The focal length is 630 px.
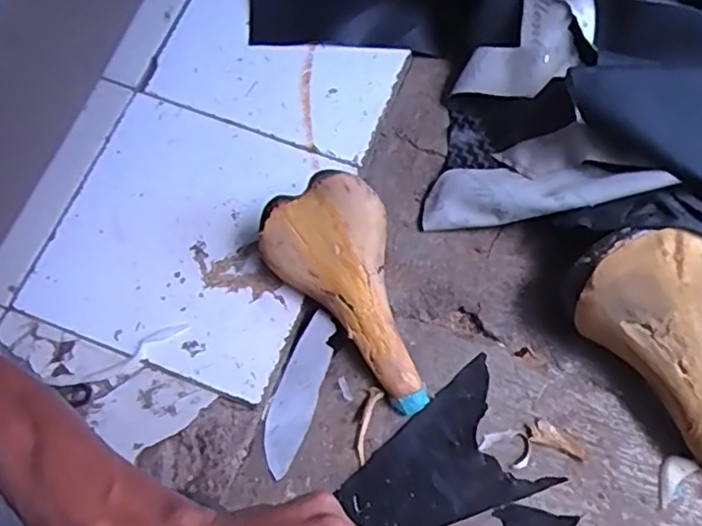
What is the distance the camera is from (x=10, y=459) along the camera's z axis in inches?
12.27

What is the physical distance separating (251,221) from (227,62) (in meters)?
0.216

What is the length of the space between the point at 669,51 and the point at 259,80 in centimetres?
46.3

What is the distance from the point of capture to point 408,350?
0.668 meters

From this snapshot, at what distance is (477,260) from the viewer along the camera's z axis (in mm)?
715

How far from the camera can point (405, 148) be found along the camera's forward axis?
767 mm

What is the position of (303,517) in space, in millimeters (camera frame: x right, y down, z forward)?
(-22, 117, 290)

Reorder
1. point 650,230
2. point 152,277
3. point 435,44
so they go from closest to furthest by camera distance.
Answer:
point 650,230
point 152,277
point 435,44

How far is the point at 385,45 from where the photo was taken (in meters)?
0.800

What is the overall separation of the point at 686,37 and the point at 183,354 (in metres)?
0.627

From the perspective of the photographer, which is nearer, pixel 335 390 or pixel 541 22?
pixel 335 390

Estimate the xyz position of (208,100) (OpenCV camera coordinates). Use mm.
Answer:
(-171, -195, 759)

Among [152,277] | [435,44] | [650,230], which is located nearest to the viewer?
[650,230]

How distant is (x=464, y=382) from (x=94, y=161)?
19.24 inches

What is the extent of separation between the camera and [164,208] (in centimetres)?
71.5

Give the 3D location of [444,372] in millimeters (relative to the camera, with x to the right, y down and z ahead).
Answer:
(98, 115, 667)

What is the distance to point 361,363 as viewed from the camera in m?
0.661

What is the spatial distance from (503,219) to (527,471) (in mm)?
263

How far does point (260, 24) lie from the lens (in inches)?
31.59

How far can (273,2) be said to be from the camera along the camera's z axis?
2.670ft

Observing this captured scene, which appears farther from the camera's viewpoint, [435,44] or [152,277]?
[435,44]

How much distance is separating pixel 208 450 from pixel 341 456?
136mm
